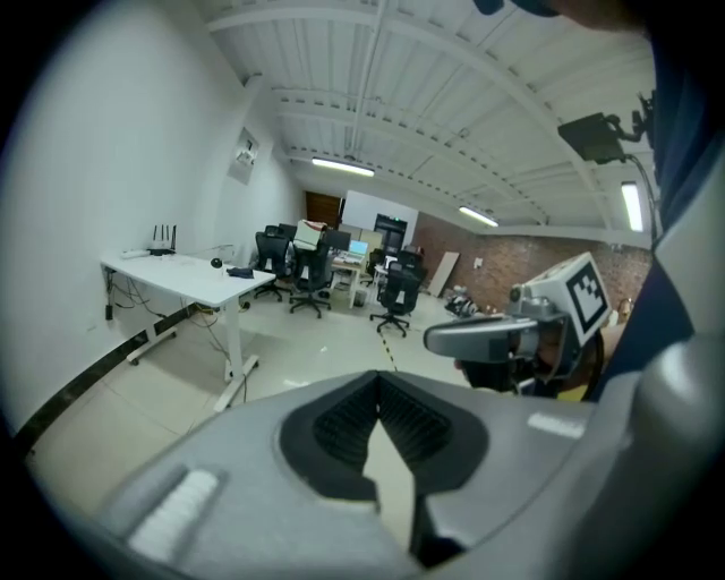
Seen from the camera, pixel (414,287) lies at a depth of 2.13 metres.
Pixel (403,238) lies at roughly 5.58 metres from the camera.
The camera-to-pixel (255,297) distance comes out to 2.25 metres.
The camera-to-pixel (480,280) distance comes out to 4.47 metres.
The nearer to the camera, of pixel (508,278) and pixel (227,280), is pixel (227,280).
